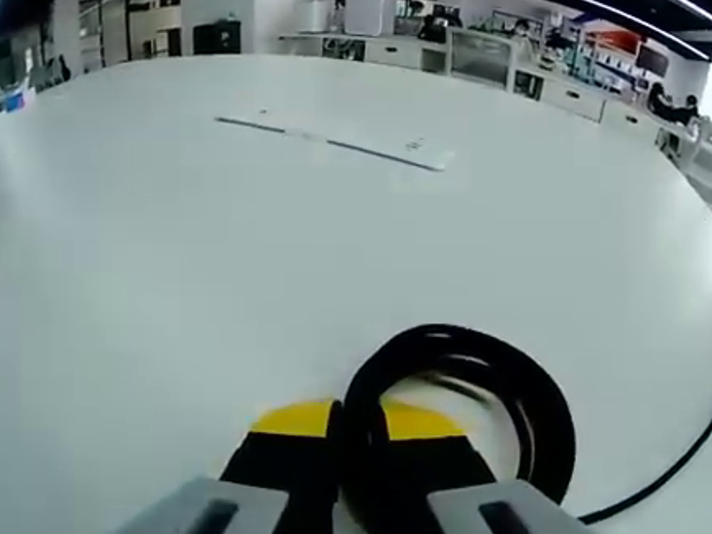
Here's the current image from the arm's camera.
- measured depth of the spot at (318, 385): 13.7 centimeters.
- further back: the spot at (617, 469) or the spot at (152, 309): The spot at (152, 309).
- estimated depth of the spot at (612, 240): 24.2 centimeters.
- farther target (the spot at (535, 475), the spot at (252, 360)): The spot at (252, 360).
- the spot at (66, 151) depth from viewpoint: 33.2 centimeters.
